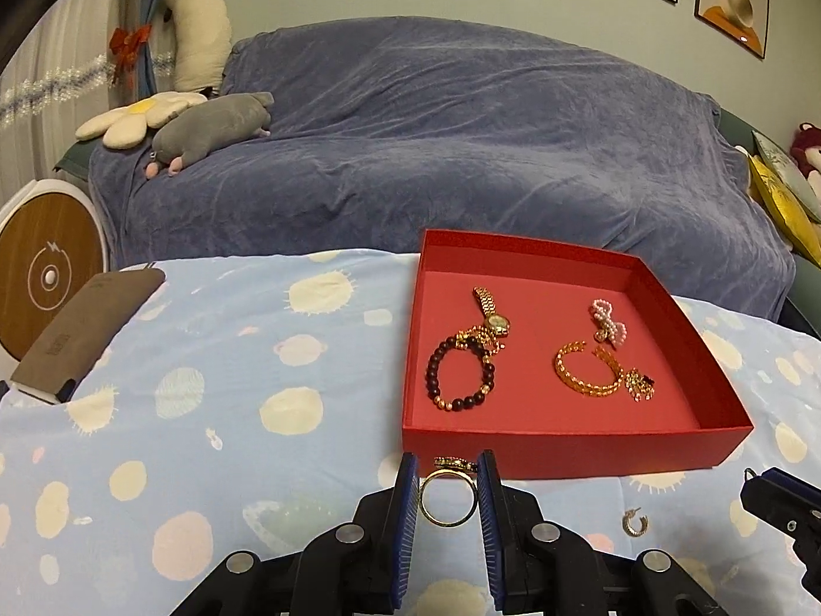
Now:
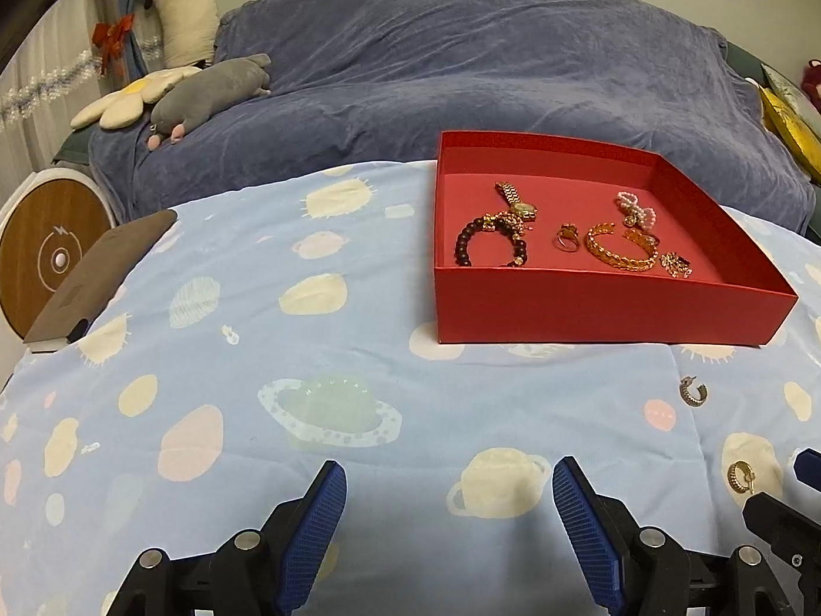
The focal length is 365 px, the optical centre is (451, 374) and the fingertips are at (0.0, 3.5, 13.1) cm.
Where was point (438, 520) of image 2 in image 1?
out of view
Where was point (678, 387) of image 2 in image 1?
[621, 519]
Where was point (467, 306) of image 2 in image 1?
[431, 448]
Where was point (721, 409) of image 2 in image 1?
[661, 536]
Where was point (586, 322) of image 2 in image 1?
[538, 467]
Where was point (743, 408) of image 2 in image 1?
[684, 532]
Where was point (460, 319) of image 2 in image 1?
[424, 456]
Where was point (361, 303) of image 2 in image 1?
[334, 424]
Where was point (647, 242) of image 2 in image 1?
[615, 361]
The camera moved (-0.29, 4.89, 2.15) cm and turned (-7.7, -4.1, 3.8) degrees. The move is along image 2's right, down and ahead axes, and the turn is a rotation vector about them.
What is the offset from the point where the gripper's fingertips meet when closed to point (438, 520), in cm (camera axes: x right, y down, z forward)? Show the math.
Match in image 1: out of view, so can't triangulate
Depth: about 13.7 cm
Right of the camera: about -0.5 cm
Down from the camera: about 5.8 cm
From the fingertips = (right, down, depth) - fingertips = (-0.5, 5.8, 13.7) - (0.0, 3.5, 13.1) = (-0.5, 2.3, 0.6) cm
Between the fingers? no
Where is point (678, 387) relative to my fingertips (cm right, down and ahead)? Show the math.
Match in image 1: (621, 519)
Lens distortion: too large to triangulate
Depth: about 17.7 cm
Right of the camera: about 12.8 cm
Down from the camera: about 0.7 cm
From the fingertips = (right, down, depth) - fingertips = (12.8, 0.7, 17.7) - (0.0, 3.5, 13.1) = (12.8, -2.8, 4.6) cm
Between the fingers? no
